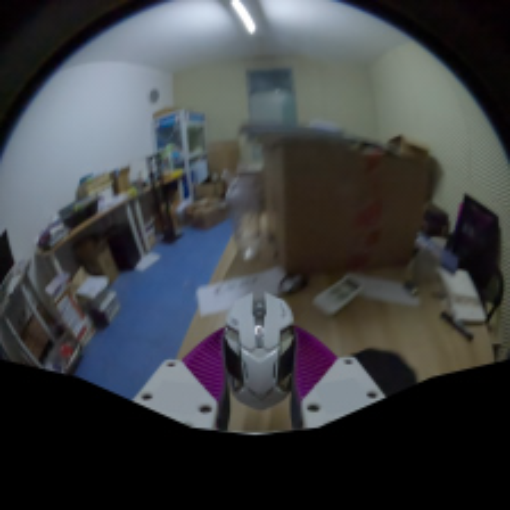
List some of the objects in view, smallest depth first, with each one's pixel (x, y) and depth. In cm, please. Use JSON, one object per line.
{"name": "large cardboard box", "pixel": [331, 206], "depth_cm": 39.1}
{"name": "white paper sheet", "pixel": [395, 292], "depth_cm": 39.6}
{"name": "white calculator", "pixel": [344, 290], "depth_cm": 40.5}
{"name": "white paper sheet", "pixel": [212, 299], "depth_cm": 43.7}
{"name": "white paper sheet", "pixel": [94, 285], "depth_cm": 116.6}
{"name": "large cardboard box", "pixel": [94, 256], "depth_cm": 147.9}
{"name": "large cardboard box", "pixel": [121, 178], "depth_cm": 184.7}
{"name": "white paper sheet", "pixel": [146, 260], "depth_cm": 204.8}
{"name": "large cardboard box", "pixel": [208, 212], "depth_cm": 254.6}
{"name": "large cardboard box", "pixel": [221, 155], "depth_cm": 286.1}
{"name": "large cardboard box", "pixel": [208, 190], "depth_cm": 295.2}

